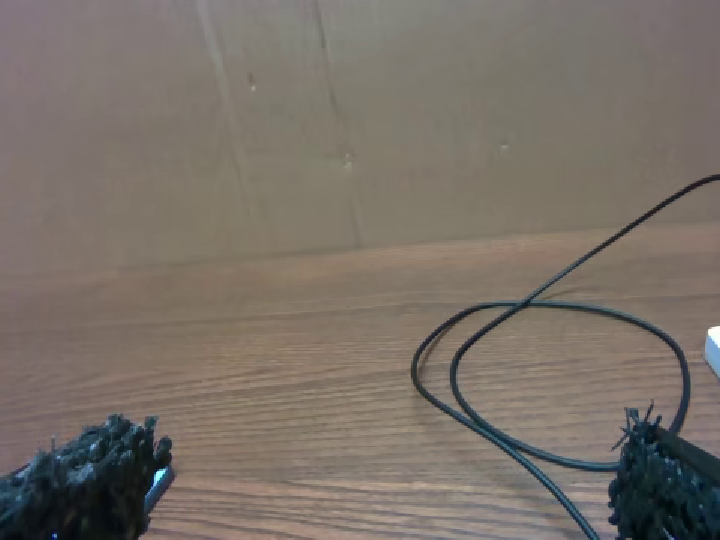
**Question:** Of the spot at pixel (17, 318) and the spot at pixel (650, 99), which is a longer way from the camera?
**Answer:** The spot at pixel (17, 318)

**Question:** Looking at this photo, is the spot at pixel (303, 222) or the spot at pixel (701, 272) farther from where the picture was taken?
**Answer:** The spot at pixel (303, 222)

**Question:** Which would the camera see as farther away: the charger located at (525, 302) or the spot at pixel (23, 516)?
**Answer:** The charger located at (525, 302)

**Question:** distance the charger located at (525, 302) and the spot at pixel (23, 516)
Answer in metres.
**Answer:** 0.444 m

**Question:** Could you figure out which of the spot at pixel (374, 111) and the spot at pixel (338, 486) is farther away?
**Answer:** The spot at pixel (374, 111)

